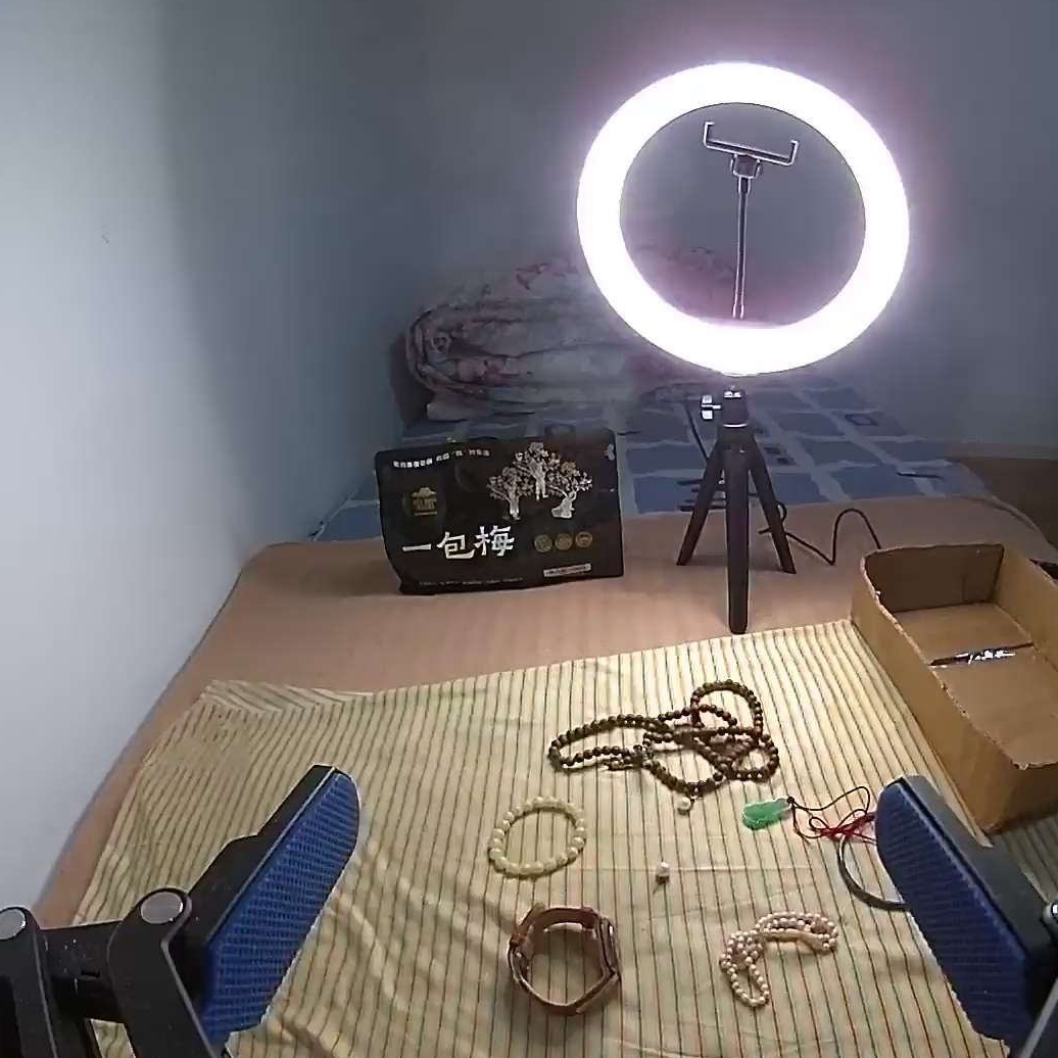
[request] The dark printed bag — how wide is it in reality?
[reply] about 14.7 cm
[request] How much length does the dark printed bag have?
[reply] about 23.6 cm
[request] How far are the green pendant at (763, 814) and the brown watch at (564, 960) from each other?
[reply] about 14.8 cm
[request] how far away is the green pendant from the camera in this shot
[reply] about 36.0 cm
